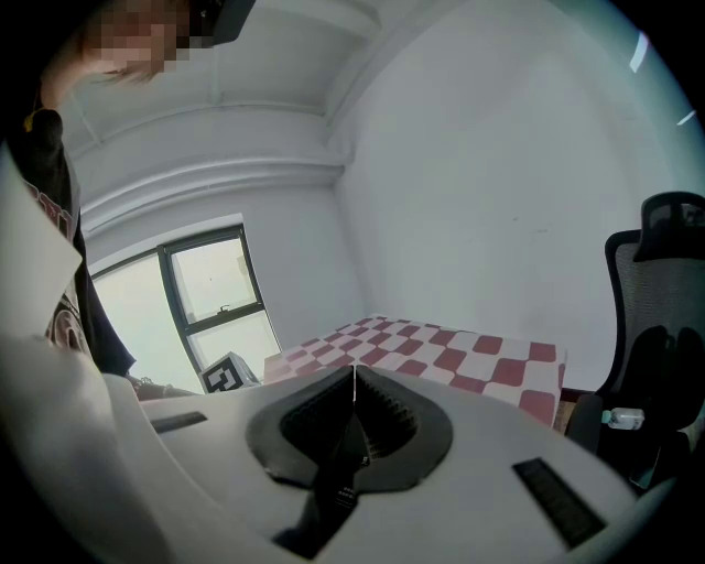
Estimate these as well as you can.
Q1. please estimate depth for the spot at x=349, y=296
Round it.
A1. From the look of it, the spot at x=349, y=296 is 1.9 m from the camera.

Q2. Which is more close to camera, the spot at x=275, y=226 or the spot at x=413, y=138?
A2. Depth-wise, of the spot at x=275, y=226 and the spot at x=413, y=138, the nearer is the spot at x=413, y=138.

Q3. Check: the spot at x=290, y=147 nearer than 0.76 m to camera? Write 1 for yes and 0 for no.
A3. 0

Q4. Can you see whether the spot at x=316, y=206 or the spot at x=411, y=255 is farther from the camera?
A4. As for the spot at x=316, y=206 and the spot at x=411, y=255, the farther away is the spot at x=316, y=206.

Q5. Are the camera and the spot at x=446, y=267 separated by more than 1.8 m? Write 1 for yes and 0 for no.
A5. 0

